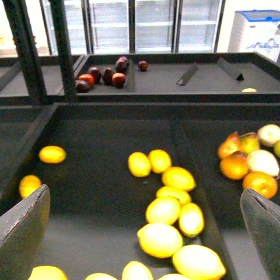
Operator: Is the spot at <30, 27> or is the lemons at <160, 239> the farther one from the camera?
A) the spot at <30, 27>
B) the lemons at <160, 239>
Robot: A)
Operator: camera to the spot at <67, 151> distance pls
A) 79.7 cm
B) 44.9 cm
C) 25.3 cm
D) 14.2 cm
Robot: A)
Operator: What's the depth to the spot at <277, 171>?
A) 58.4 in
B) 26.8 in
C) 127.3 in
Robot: B)
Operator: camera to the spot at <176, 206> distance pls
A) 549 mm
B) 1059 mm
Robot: A)
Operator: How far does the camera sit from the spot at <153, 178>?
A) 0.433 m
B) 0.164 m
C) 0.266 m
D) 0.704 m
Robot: D)
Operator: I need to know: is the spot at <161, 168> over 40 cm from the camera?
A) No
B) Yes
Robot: B)
